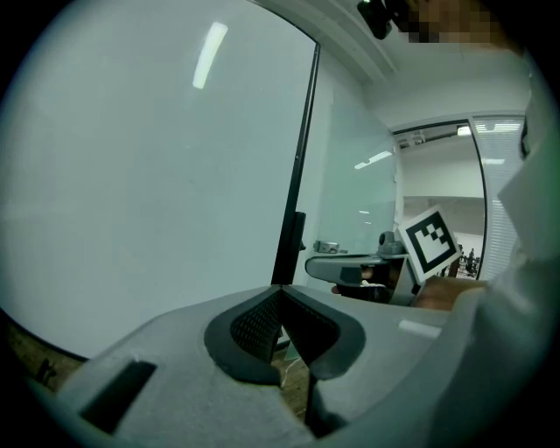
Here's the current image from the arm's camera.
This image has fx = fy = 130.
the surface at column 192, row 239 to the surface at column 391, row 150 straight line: 1765 millimeters.
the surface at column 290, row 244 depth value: 217 millimeters.
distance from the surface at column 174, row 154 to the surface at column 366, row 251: 1211 millimeters.
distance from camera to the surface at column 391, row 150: 1057 millimeters.
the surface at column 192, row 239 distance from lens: 139 millimeters.
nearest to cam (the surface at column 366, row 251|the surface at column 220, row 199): The surface at column 220, row 199.
